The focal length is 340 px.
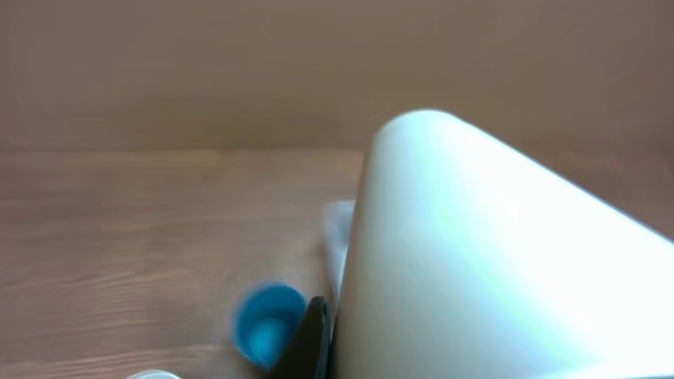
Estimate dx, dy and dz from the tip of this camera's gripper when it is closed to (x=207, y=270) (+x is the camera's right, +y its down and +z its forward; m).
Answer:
(-0.218, 0.100, 0.476)

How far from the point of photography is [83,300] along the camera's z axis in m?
0.517

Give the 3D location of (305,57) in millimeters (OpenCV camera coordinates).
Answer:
(-54, -221, 567)

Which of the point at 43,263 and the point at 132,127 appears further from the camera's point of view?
the point at 132,127

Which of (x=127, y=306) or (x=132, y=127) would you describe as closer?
(x=127, y=306)

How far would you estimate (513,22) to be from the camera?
565 millimetres

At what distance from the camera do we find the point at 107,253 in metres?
0.560

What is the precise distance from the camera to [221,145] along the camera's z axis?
0.703 m

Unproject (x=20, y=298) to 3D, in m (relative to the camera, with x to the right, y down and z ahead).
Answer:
(-0.474, 0.161, 0.506)

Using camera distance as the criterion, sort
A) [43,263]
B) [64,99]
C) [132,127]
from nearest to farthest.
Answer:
[43,263] → [64,99] → [132,127]

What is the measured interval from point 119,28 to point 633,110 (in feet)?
3.363

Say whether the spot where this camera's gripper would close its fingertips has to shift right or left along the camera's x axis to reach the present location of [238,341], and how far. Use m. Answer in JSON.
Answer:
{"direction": "left", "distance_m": 0.115}

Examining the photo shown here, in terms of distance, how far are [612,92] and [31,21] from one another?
103.5 cm

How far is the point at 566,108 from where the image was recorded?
74.0 cm

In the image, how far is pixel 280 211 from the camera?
0.652m

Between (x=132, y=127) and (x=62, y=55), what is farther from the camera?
(x=132, y=127)

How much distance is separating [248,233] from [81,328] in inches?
10.89

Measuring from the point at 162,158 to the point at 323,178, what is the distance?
32.0 cm

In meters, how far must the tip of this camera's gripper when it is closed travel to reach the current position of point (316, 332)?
0.024

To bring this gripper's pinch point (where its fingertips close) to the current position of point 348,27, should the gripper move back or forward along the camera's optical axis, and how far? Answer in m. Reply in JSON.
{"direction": "forward", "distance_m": 0.443}

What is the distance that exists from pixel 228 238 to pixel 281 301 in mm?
209

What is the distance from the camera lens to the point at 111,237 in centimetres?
57.4

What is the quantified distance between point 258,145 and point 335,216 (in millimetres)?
292

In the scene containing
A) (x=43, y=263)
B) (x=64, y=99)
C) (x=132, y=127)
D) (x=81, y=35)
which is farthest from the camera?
(x=132, y=127)

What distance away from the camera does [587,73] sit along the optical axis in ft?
2.181

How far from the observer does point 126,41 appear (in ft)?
1.676

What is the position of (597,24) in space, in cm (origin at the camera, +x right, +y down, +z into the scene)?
(44.6, -28.6, 58.3)
